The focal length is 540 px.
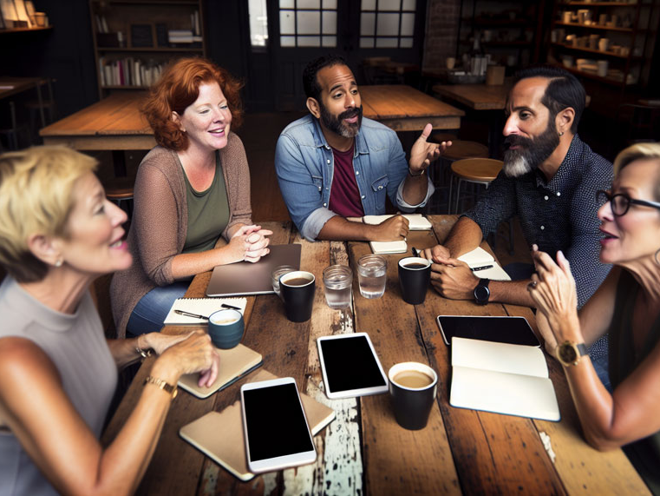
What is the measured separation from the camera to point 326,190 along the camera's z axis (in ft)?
7.88

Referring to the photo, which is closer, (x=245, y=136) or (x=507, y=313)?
(x=507, y=313)

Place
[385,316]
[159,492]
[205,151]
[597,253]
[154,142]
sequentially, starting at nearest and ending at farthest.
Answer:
[159,492] < [385,316] < [597,253] < [205,151] < [154,142]

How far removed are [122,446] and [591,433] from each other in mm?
781

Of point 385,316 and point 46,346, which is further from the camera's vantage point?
point 385,316

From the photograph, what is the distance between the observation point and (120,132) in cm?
342

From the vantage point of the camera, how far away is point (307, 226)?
1.93m

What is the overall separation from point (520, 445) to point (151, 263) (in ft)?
4.15

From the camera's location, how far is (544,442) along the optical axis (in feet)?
3.03

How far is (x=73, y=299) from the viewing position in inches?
40.3

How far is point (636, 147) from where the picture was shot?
105 centimetres

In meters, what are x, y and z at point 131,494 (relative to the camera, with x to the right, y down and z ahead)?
(-0.31, 0.39, 0.86)

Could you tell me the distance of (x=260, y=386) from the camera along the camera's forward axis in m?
1.05

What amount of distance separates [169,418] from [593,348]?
1241 mm

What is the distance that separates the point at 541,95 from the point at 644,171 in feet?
2.84

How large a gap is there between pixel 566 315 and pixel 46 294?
38.1 inches

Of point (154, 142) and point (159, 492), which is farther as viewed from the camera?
point (154, 142)

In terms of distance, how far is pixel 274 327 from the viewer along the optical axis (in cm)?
130

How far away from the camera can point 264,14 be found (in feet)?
25.0

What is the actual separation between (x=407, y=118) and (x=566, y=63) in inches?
208

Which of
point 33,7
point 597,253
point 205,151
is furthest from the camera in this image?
point 33,7

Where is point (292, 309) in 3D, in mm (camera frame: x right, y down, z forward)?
(-88, 147, 1289)

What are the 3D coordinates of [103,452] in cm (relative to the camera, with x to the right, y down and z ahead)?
(-36, 33, 88)
